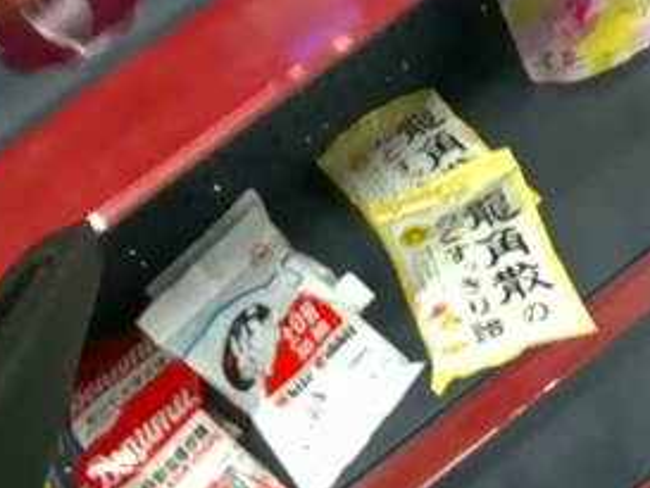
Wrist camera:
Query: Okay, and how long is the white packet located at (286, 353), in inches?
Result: 8.3 inches
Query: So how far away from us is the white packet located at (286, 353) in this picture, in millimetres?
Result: 636 millimetres
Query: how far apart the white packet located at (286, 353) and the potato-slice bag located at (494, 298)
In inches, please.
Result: 6.7 inches
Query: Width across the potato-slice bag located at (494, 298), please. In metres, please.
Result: 0.123 metres
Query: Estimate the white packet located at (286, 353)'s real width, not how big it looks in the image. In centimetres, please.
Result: 11.3 centimetres
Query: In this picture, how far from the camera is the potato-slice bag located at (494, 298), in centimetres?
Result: 62.3 centimetres
